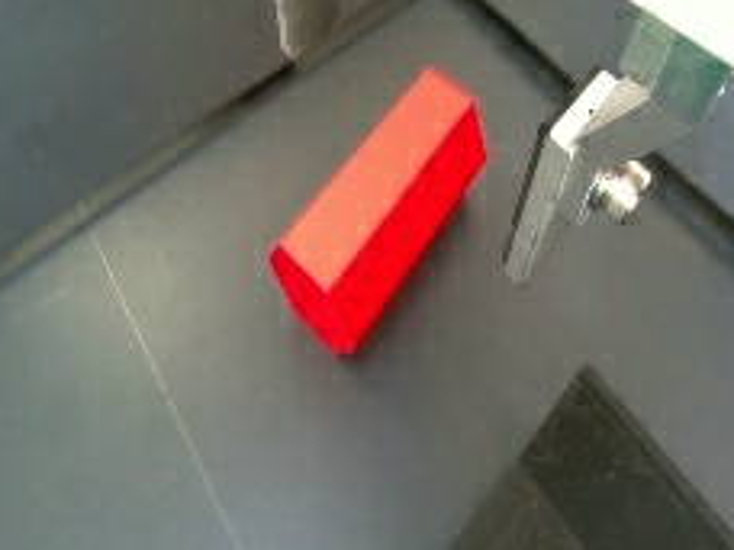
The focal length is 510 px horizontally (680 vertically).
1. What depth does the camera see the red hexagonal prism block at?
20.1cm
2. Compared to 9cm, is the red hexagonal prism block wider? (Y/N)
N
